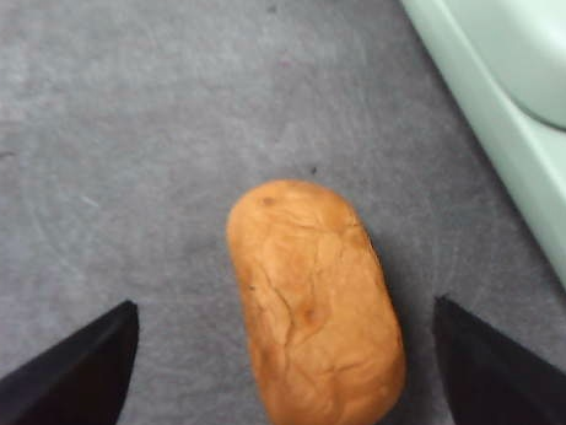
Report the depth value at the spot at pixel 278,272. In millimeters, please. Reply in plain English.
The camera sees the spot at pixel 278,272 at a depth of 178 mm.

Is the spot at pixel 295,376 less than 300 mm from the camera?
Yes.

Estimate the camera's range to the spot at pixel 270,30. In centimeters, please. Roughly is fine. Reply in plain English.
The estimated depth of the spot at pixel 270,30 from the camera is 29 cm.

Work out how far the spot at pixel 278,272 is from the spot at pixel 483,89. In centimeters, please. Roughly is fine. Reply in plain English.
The distance of the spot at pixel 278,272 from the spot at pixel 483,89 is about 11 cm.

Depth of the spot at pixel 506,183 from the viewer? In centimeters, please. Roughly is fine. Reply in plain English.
From the lens, the spot at pixel 506,183 is about 21 cm away.

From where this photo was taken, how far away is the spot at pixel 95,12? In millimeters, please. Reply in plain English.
The range from the camera to the spot at pixel 95,12 is 301 mm.

